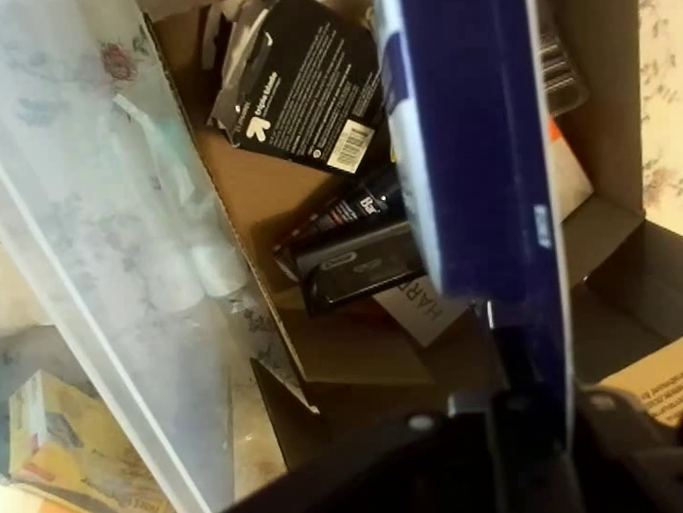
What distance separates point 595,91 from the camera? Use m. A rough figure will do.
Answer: ~0.52 m.
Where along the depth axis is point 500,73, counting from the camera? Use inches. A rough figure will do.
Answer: ~4 in.
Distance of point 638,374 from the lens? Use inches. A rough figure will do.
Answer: ~15 in.
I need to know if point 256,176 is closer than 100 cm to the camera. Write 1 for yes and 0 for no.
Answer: 1
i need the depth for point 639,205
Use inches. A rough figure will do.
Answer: ~21 in.
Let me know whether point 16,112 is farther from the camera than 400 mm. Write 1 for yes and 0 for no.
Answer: 0
